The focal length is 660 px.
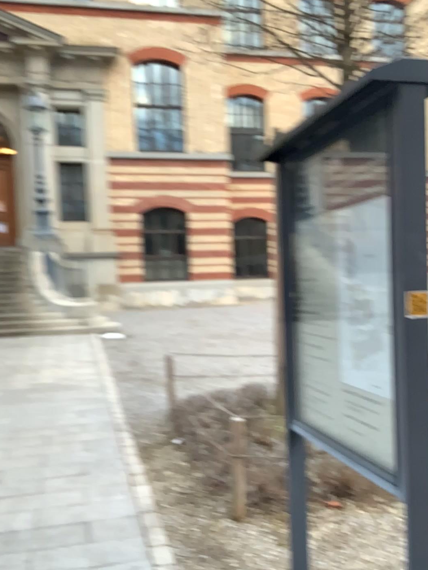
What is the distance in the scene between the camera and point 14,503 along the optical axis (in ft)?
13.4

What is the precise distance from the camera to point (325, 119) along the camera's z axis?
2231 millimetres

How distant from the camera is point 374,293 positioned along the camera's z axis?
196cm

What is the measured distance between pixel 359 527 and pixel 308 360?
1521 mm

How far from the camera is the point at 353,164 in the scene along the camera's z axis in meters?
2.12

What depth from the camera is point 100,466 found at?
468cm

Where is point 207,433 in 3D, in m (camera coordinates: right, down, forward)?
(-0.05, 1.11, 4.86)

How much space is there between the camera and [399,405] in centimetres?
181

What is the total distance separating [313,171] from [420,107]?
0.76m

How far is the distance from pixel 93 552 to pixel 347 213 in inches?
90.7

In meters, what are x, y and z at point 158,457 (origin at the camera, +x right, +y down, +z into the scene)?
(-0.42, 1.30, 4.88)

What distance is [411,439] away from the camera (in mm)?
1736

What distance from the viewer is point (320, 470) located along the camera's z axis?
441 centimetres

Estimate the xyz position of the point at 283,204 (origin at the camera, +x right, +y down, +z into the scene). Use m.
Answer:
(0.28, -0.33, 2.67)

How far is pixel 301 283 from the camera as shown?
8.39 ft
